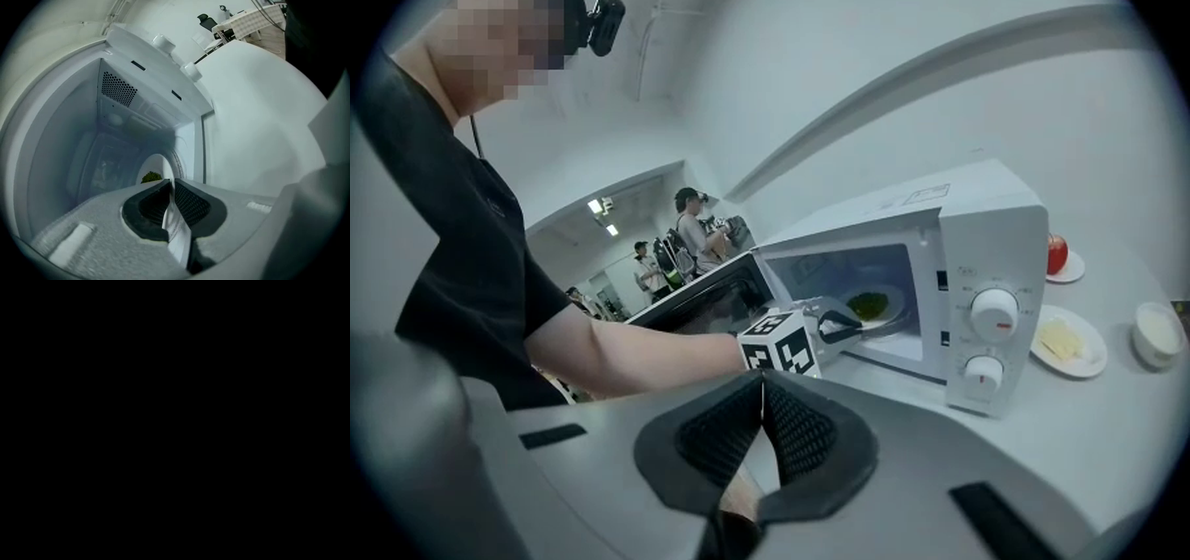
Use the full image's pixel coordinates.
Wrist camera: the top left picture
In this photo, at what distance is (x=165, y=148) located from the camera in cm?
18.2

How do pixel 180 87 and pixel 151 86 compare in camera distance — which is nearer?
pixel 151 86

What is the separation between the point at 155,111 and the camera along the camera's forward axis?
138mm

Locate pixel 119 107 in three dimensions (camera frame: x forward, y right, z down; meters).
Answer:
(0.132, -0.102, -0.059)

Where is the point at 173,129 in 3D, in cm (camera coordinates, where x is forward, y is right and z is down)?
(18.0, 0.1, -2.0)

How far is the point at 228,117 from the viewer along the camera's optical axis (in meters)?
0.15

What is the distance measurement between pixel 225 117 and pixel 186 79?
4.45 inches

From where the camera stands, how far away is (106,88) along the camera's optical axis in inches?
3.84

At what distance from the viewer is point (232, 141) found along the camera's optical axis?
5.20 inches

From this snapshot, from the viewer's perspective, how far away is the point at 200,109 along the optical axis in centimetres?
17.3

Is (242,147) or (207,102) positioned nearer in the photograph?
(242,147)

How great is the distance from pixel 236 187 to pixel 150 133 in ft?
0.69

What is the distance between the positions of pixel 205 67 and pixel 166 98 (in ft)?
1.28

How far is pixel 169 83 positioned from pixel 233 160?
0.17 meters

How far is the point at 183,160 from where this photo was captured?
0.459 feet

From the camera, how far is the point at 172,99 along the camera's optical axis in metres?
0.13
